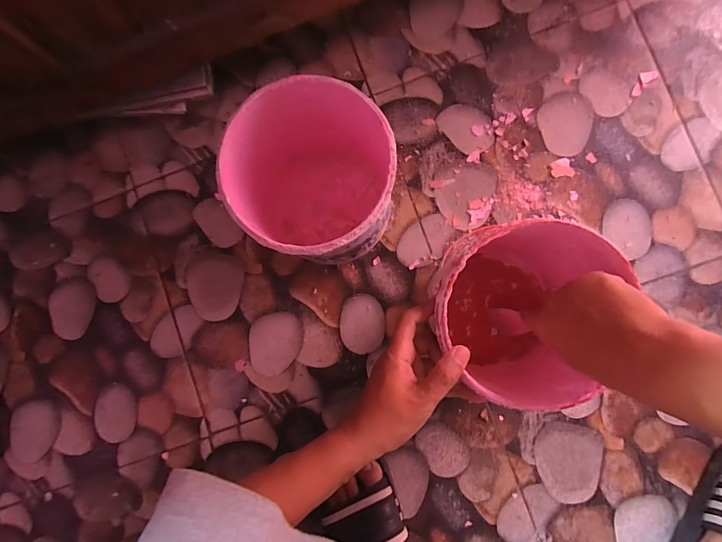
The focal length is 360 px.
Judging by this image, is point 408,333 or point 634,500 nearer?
point 408,333

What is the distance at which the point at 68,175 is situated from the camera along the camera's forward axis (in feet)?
1.886

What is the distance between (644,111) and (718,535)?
0.560m

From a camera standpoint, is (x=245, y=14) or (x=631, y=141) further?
(x=631, y=141)

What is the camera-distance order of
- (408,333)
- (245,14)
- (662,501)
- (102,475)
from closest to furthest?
(408,333) < (245,14) < (662,501) < (102,475)

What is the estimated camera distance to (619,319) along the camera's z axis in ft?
0.878

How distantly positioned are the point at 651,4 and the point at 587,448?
2.144ft

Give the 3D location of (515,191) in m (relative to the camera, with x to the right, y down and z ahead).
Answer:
(0.225, -0.115, 0.522)

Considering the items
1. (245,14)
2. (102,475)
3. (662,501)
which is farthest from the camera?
(102,475)

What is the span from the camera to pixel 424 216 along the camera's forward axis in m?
0.529

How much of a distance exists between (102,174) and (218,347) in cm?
33.1

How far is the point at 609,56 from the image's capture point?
1.734 feet

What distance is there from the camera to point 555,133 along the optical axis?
526 millimetres

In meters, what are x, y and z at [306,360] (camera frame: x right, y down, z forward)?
(-0.081, 0.133, 0.530)

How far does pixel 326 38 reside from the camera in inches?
22.22

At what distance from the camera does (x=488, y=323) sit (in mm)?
511

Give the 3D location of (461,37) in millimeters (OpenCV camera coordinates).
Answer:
(153, -356, 546)

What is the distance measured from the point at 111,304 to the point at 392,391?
1.610ft

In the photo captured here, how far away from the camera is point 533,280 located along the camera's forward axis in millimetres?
506

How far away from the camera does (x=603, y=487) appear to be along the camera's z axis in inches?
19.21

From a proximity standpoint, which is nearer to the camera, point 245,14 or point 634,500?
point 245,14

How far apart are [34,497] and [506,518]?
72.3cm

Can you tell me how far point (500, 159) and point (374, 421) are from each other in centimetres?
41.6
